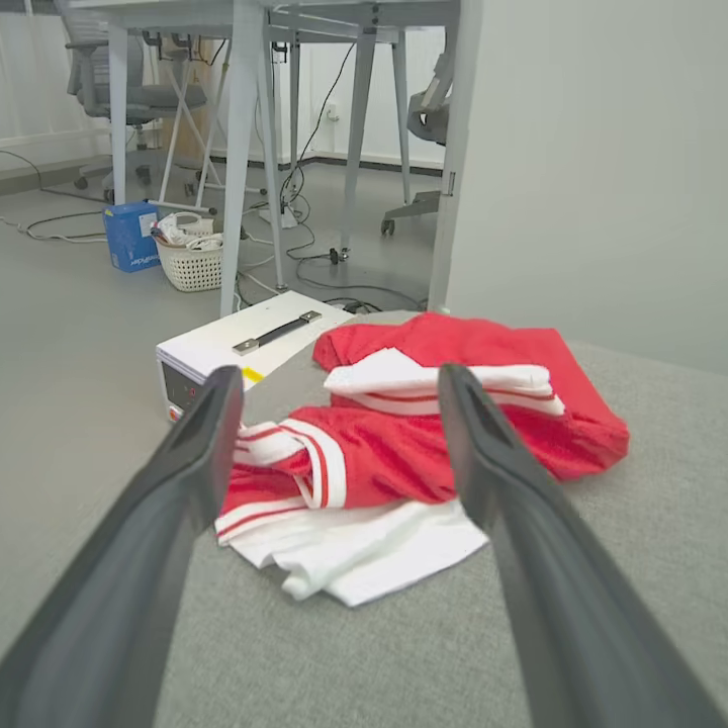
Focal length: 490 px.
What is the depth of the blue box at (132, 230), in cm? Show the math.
Physical size: about 21.1 cm
Edges: (129, 203), (138, 270)
Apparent size = sqrt((138 - 129)^2 + (270 - 203)^2) = 68 px
Depth = focal length * physical size / apparent size = 490 * 21.1 / 68 = 152.0 cm
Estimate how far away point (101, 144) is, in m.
2.899
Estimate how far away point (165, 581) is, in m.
0.068
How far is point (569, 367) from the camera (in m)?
0.349
